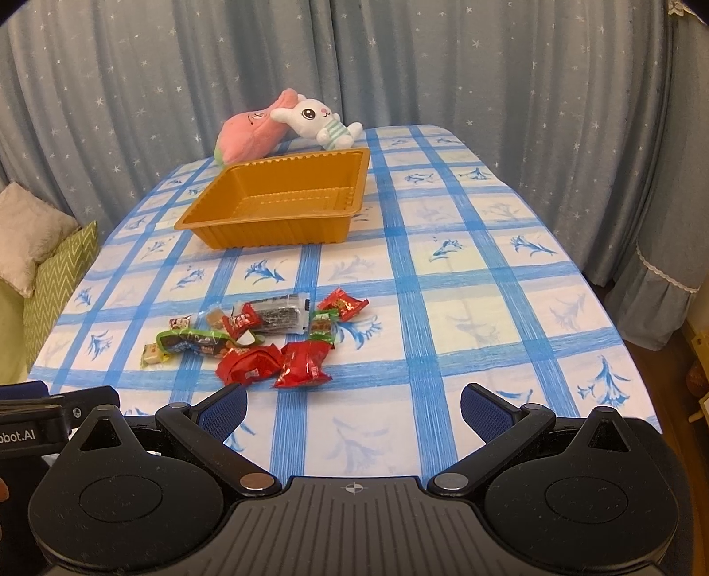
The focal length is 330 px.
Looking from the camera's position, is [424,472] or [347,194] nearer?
[424,472]

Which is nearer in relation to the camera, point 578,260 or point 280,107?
point 280,107

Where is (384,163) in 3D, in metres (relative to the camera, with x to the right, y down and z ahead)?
(0.063, -0.290, 0.629)

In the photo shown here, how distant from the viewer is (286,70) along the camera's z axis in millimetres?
703

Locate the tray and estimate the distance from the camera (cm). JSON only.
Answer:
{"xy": [284, 204], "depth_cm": 54.1}

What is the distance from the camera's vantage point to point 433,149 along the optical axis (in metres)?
0.667

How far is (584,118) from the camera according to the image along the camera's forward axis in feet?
2.591

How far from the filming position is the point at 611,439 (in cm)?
6.3

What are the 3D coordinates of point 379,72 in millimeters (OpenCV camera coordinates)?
(70, -622, 723)

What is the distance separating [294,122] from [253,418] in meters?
0.594

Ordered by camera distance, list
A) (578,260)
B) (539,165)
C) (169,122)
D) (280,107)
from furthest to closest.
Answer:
(578,260), (539,165), (169,122), (280,107)

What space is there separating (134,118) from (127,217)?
0.440 metres

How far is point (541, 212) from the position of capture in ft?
3.699

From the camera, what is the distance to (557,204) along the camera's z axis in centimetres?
106.8

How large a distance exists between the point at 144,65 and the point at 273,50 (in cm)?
41.9

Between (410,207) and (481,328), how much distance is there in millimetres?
253

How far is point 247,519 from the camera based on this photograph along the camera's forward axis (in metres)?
0.045

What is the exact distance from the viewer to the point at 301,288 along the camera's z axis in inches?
15.27
